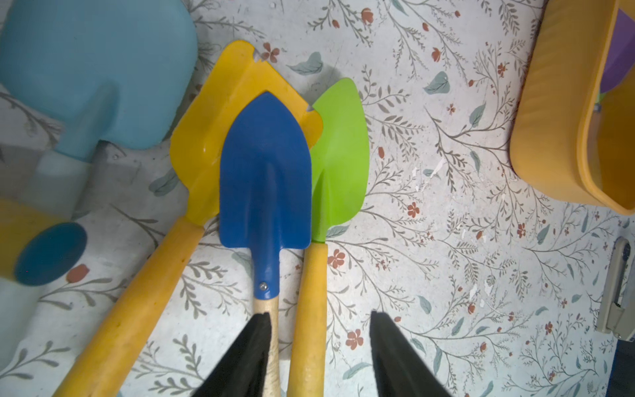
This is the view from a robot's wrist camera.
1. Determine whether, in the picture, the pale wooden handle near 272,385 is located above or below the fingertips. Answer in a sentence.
The pale wooden handle near 272,385 appears below the fingertips in the picture.
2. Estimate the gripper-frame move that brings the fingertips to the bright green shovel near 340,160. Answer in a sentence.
The hand-frame displacement from the fingertips to the bright green shovel near 340,160 is 1.8 cm to the right, 3.7 cm up and 9.6 cm forward.
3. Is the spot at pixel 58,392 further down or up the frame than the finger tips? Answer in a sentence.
The spot at pixel 58,392 is further down in the frame.
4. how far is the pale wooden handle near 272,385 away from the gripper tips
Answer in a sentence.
Measured from the fingertips, the pale wooden handle near 272,385 is 11.5 cm away.
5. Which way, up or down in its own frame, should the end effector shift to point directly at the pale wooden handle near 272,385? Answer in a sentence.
In the tool frame, the vertical direction toward the pale wooden handle near 272,385 is down.
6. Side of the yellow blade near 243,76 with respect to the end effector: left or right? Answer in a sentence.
The yellow blade near 243,76 is positioned to the gripper's left.
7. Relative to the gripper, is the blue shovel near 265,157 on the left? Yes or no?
Yes.
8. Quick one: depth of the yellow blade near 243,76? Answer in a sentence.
The camera depth at the yellow blade near 243,76 is 12.6 cm.
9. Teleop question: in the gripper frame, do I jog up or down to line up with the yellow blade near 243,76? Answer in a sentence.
In the gripper's frame, the vertical direction toward the yellow blade near 243,76 is up.
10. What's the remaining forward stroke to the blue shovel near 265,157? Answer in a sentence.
Only counting the approach direction, the blue shovel near 265,157 is forward of the fingertip plane by 6.9 cm.
